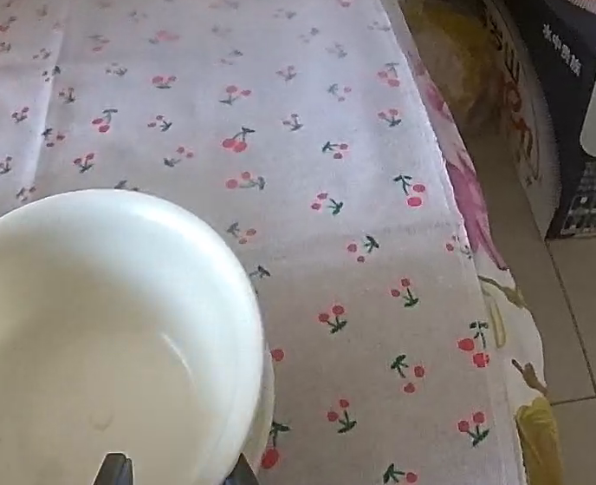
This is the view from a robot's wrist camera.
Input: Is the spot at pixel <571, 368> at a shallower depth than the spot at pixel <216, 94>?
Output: no
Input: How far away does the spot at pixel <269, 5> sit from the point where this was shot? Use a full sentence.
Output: The estimated depth of the spot at pixel <269, 5> from the camera is 0.385 metres.
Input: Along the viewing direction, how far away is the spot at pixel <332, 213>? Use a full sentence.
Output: The distance between the lens and the spot at pixel <332, 213> is 0.277 metres.
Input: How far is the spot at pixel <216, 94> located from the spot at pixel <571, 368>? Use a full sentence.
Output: A straight line from the spot at pixel <216, 94> to the spot at pixel <571, 368> would be 0.426 metres long.
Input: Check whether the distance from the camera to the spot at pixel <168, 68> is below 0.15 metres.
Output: no
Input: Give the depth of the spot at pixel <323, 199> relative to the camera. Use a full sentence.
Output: The camera sees the spot at pixel <323, 199> at a depth of 0.283 metres.
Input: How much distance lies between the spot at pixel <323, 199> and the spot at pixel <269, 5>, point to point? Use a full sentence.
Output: Measured point to point, the spot at pixel <323, 199> and the spot at pixel <269, 5> are 0.166 metres apart.
